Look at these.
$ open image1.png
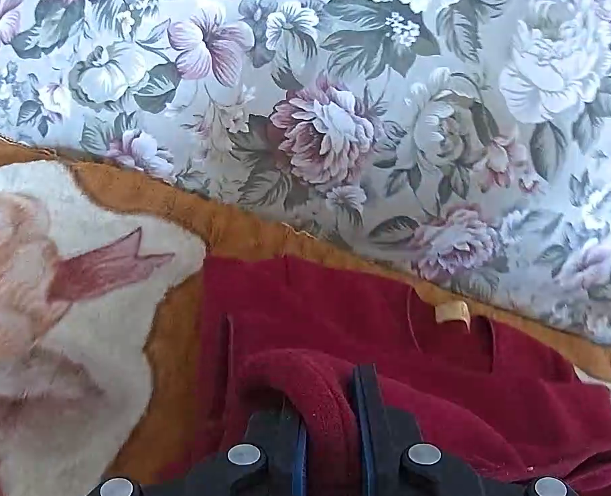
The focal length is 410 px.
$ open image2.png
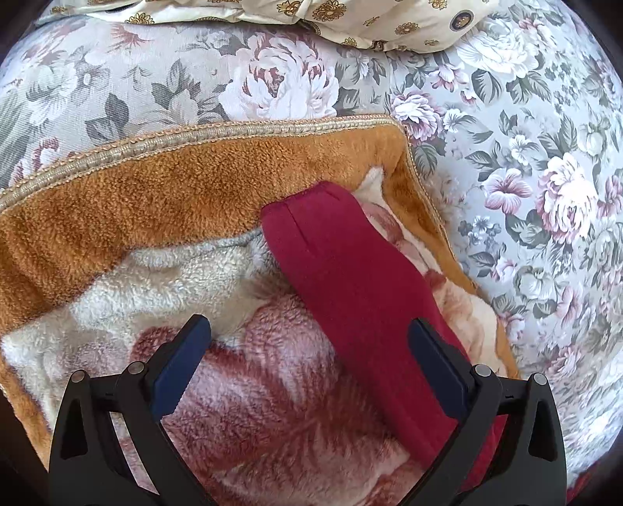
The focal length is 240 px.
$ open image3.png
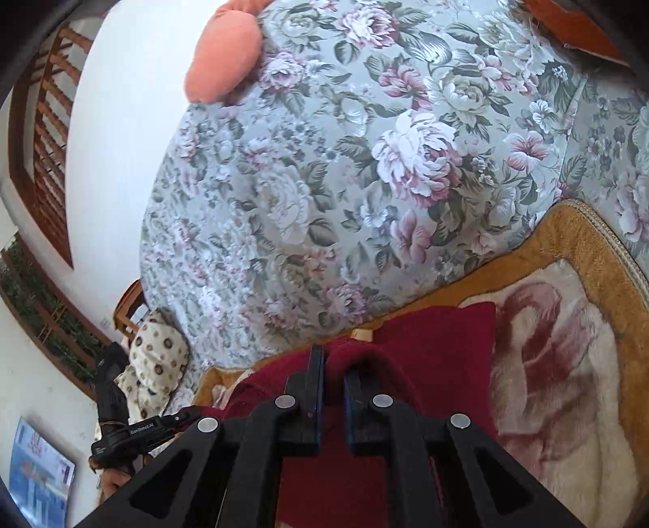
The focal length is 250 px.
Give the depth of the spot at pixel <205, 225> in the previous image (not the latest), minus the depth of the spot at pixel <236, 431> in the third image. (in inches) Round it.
3 inches.
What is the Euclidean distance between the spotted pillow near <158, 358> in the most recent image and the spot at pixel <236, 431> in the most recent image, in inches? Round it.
32 inches.
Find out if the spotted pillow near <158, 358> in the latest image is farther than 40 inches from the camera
No.
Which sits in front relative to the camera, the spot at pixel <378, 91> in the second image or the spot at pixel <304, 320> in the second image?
The spot at pixel <304, 320> in the second image.
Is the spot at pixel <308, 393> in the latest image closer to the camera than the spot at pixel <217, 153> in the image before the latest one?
Yes.
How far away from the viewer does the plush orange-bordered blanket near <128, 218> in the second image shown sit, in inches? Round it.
4 inches.
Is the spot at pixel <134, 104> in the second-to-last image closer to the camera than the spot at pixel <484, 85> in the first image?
Yes.
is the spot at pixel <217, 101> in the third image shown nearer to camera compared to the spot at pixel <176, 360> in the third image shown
Yes.
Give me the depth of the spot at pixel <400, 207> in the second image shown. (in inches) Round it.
11 inches.
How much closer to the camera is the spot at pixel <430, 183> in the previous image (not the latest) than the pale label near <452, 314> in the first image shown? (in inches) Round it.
2 inches.
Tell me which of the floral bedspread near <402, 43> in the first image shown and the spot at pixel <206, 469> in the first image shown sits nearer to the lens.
The spot at pixel <206, 469> in the first image shown.
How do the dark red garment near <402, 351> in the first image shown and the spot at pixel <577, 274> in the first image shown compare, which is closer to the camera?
The dark red garment near <402, 351> in the first image shown.
